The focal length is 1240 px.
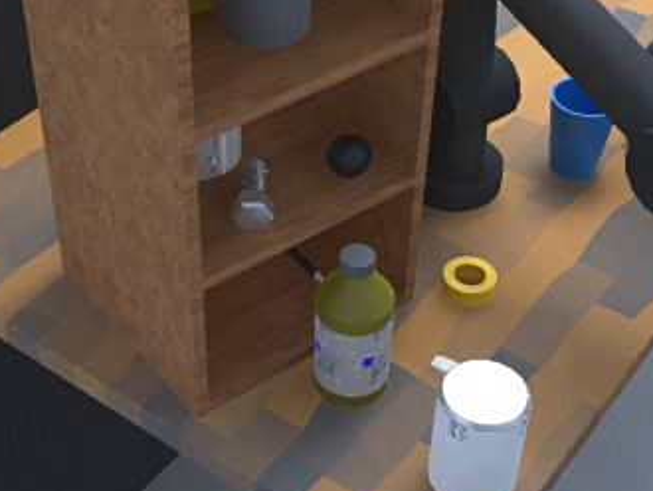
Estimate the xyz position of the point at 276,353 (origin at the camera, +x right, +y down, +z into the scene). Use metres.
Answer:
(-0.047, 0.100, 1.160)

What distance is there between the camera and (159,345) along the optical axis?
3.669ft

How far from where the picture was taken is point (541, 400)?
114.4 centimetres

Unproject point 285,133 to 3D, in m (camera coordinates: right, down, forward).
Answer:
(-0.038, -0.105, 1.161)

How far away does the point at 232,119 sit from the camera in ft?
3.044

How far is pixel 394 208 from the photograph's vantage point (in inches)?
46.15

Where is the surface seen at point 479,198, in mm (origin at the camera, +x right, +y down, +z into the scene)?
(162, -50, 1328)

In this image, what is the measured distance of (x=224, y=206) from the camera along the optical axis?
1080mm

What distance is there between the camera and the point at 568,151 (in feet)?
4.442

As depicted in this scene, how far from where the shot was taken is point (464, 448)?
3.280 ft

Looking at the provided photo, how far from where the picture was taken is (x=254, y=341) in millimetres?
1170

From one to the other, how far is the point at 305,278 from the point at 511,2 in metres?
0.332

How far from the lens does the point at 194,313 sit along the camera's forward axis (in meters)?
1.028
